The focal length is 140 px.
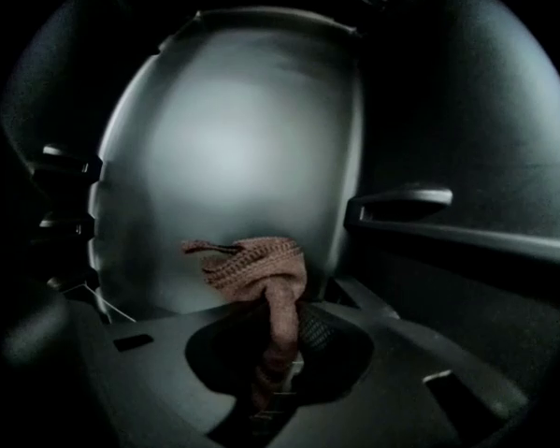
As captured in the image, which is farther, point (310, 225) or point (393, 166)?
point (310, 225)

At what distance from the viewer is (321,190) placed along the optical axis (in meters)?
0.125

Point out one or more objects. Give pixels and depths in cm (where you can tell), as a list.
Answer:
- pale inner wall (227,151): 11.8 cm
- shelf rail (404,201)
- brownish-pink cloth (255,267): 8.4 cm

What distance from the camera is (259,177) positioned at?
121 millimetres

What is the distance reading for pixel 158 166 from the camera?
11.2 centimetres

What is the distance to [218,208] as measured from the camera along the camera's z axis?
12.2 centimetres

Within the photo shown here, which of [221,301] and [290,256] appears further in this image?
[221,301]

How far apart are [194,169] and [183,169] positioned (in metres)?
0.012

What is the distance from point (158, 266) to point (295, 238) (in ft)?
0.490

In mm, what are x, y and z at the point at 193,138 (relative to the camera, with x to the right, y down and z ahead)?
(-85, -83, 114)

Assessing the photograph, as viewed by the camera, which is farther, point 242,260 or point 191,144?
point 191,144

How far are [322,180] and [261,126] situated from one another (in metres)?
0.076

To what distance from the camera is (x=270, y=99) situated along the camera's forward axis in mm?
115

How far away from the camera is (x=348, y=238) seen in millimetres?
114

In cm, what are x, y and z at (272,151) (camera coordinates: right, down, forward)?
(-0.7, -6.5, 12.0)

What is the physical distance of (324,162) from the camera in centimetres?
12.4

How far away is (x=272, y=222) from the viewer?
0.125 metres
